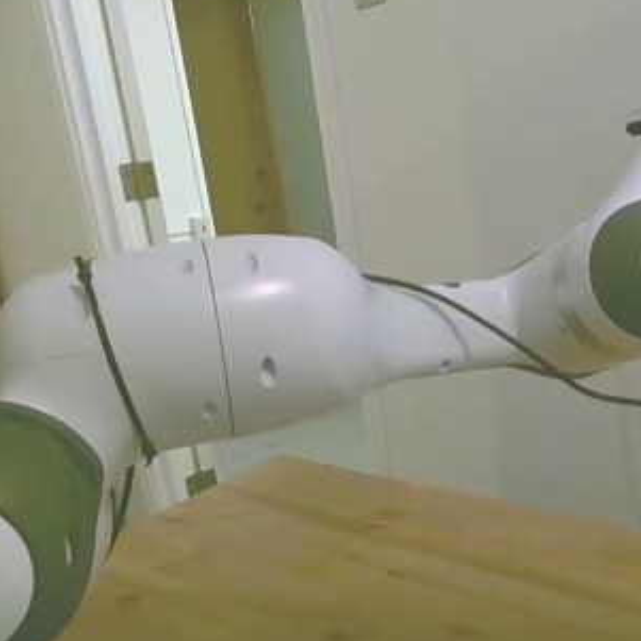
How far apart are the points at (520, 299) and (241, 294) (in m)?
0.235
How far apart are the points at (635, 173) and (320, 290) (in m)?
0.226
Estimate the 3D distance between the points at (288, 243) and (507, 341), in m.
0.204
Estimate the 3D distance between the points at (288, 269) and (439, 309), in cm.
16.5
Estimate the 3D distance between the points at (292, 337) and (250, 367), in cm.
2.6
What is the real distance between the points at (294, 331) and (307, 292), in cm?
2.1
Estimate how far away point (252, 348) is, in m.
0.411
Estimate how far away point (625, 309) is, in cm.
48.1
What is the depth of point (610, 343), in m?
0.510
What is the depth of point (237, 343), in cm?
40.8
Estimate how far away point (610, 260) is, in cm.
48.0
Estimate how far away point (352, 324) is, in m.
0.440
